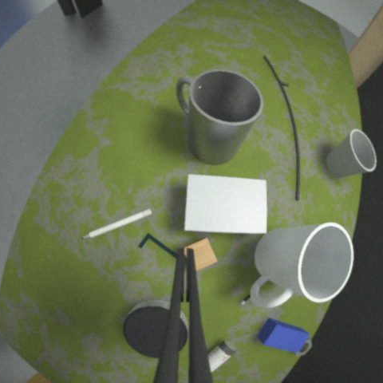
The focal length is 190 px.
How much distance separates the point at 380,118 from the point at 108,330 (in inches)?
48.05

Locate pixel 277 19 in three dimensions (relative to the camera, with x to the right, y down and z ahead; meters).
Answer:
(0.296, -0.565, 0.408)

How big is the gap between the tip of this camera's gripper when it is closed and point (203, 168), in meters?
0.174

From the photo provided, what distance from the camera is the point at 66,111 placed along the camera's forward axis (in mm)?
1117

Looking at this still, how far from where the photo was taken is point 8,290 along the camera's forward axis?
210 mm

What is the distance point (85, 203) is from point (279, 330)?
340 millimetres

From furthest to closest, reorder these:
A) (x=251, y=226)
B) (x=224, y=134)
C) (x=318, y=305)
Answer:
(x=318, y=305) → (x=251, y=226) → (x=224, y=134)

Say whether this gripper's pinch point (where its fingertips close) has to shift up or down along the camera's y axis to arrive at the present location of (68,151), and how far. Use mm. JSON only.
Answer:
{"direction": "up", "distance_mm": 107}

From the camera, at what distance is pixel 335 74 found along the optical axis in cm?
35.8

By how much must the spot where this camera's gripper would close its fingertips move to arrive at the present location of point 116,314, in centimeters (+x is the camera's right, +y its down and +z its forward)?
(-10.3, 14.0, 10.5)

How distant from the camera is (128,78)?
31.2 cm

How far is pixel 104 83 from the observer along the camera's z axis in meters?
0.309

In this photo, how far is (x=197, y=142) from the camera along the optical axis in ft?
0.760

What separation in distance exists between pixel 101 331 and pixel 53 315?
9.2 cm

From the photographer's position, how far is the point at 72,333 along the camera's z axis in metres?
0.208

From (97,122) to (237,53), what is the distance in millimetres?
332

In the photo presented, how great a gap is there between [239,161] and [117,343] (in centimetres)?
33.9

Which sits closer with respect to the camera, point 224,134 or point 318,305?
point 224,134

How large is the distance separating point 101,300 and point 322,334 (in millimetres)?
756

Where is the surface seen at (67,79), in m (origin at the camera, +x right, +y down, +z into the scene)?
(-1.039, -0.955, 1.192)

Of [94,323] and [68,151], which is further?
[68,151]

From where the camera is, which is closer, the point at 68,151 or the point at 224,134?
the point at 224,134

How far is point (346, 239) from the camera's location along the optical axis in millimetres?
152

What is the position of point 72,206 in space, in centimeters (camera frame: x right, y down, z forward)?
(-18.4, 2.3, 25.5)

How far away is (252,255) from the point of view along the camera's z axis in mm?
252

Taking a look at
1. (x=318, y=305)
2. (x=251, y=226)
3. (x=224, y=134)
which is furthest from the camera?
(x=318, y=305)

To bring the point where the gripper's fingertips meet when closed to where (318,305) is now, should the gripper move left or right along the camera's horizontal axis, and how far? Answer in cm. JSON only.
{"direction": "right", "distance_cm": 22.3}
